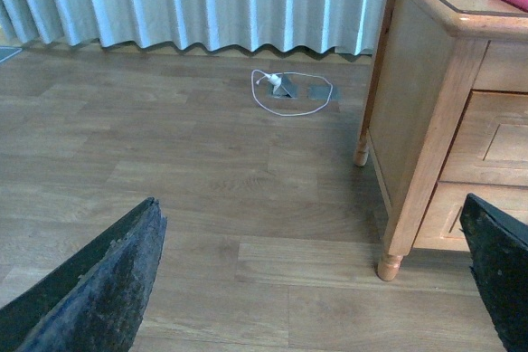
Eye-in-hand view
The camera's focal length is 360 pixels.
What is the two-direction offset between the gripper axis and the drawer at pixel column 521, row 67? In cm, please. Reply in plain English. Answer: The in-plane displacement from the gripper axis to the drawer at pixel column 521, row 67 amounts to 28.9 centimeters right and 7.2 centimeters down.
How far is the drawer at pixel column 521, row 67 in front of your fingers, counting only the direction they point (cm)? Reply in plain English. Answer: In the pointing direction, the distance still to close between the jaws and the drawer at pixel column 521, row 67 is 33.6 centimeters.
